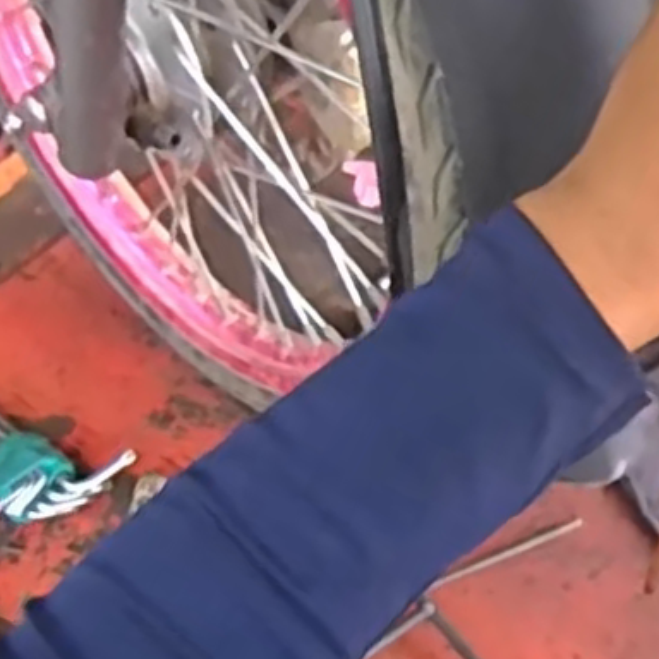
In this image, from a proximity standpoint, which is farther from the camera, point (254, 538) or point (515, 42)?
point (515, 42)

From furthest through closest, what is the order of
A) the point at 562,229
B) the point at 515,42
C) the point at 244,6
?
the point at 244,6, the point at 515,42, the point at 562,229

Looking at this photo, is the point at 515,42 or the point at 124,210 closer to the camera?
the point at 515,42

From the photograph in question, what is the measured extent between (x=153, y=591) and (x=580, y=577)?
418mm

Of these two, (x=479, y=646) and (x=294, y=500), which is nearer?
(x=294, y=500)

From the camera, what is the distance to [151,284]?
82.3 centimetres

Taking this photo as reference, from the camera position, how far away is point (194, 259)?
804 mm

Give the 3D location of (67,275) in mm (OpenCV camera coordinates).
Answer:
(-218, -44, 922)

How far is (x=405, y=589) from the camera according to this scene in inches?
13.16

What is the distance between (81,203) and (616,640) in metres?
0.503

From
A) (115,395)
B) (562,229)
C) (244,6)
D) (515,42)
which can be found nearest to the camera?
(562,229)

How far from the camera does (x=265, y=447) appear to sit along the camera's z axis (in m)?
0.325

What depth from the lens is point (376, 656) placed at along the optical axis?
2.135ft

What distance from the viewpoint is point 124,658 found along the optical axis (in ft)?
1.034

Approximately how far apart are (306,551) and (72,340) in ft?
1.929

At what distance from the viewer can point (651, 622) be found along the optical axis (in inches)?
25.31

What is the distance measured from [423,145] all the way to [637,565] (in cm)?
34.8

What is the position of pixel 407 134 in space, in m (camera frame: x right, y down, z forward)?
(0.033, -0.082, 0.463)

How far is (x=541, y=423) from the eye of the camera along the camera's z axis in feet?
0.998

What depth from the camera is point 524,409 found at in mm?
298

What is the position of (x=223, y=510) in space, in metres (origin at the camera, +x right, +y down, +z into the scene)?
(-0.032, 0.055, 0.324)

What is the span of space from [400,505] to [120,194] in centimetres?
58.7

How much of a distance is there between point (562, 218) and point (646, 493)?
17.78 inches
